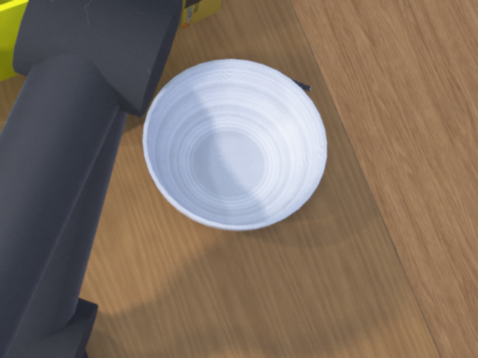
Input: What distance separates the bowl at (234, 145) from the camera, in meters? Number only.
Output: 1.25
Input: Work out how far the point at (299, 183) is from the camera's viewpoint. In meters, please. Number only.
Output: 1.22
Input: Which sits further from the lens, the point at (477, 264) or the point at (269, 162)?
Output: point at (477, 264)
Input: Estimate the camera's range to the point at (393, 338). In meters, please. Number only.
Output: 1.21
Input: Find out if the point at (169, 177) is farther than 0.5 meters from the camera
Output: Yes.
